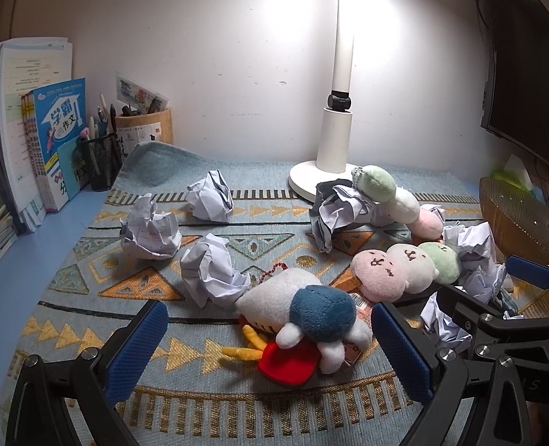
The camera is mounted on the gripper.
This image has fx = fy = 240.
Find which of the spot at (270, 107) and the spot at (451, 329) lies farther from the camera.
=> the spot at (270, 107)
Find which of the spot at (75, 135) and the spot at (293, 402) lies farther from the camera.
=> the spot at (75, 135)
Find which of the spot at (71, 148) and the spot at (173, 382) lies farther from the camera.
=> the spot at (71, 148)
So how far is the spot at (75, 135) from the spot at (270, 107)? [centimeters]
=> approximately 35.3 centimeters
